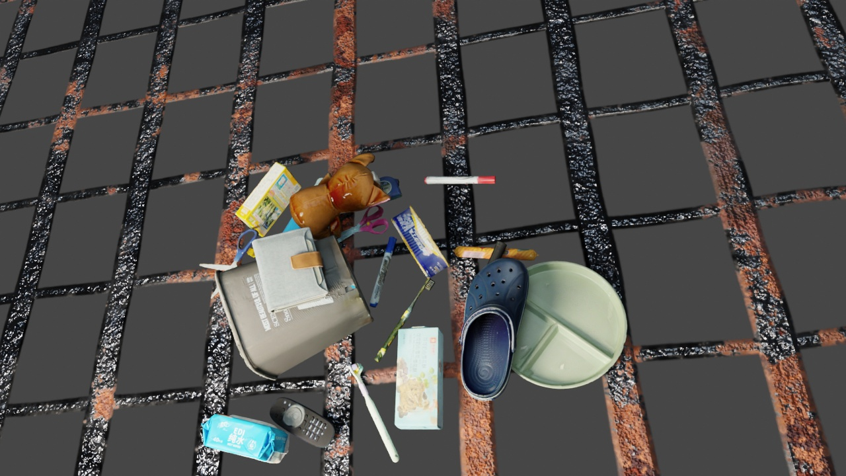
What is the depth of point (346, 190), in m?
1.15
